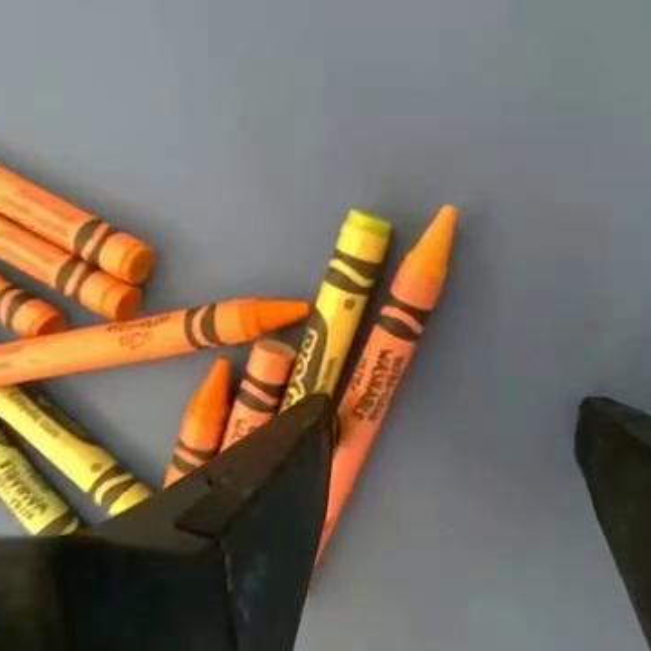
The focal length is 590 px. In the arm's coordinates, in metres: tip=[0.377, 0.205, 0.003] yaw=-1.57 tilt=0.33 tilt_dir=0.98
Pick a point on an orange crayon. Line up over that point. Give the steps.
Orange crayon: pixel (395, 344)
Spot straight below the gripper: (465, 421)
Gap right in the picture ≈ -0.011 m
Gap up in the picture ≈ 0.015 m
Picture right, in the arm's axes = (cos(yaw), sin(yaw)) = (cos(-1.57), sin(-1.57)) = (0.001, -1.000)
Picture up, in the arm's axes = (-sin(yaw), cos(yaw)) = (1.000, 0.001)
Move = gap right × picture right + gap up × picture up = -0.011 × (0.001, -1.000) + 0.015 × (1.000, 0.001) = (0.015, 0.011) m
Target = tip + move = (0.377, 0.205) + (0.015, 0.011) = (0.392, 0.216) m
Distance to move = √(0.015² + 0.011²) = 0.019 m
Lined up to begin with (within 0.02 m)? 0.019 < 0.02, so yes
